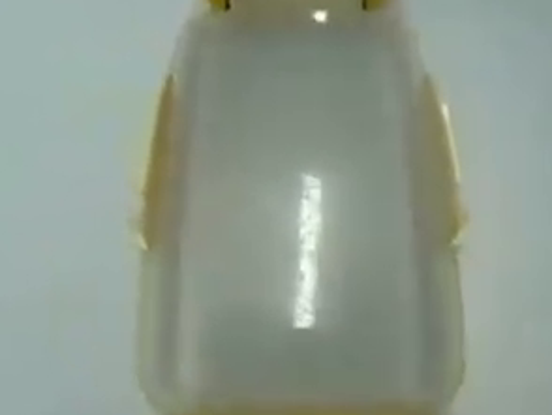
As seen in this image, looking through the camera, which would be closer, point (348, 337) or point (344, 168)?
point (348, 337)

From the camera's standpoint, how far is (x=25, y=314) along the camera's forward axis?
5.64 inches

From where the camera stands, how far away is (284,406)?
0.121 meters

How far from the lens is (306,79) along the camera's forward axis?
0.553 ft

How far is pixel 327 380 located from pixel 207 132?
0.107 meters

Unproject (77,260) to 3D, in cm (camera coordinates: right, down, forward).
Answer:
(-8.2, 2.0, 15.0)

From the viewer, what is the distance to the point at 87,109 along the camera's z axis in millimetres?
176

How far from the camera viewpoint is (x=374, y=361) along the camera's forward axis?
126mm

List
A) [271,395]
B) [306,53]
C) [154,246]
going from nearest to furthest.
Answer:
[271,395] → [154,246] → [306,53]

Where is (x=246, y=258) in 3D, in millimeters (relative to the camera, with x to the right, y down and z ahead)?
(-11, 18, 142)

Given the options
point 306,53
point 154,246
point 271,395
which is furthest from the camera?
point 306,53

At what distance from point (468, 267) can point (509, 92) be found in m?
0.095

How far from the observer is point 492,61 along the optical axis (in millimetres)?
175

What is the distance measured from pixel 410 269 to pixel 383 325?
23 mm

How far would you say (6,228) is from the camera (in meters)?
0.158

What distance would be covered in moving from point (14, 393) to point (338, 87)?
0.195 metres

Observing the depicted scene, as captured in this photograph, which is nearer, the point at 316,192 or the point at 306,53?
the point at 316,192

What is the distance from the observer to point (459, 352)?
0.422 feet

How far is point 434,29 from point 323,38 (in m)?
0.061

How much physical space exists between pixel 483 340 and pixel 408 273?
1.60 inches

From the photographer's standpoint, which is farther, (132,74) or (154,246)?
(132,74)

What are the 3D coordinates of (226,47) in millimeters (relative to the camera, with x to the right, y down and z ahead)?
(-24, -76, 179)

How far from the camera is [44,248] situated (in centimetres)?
15.3
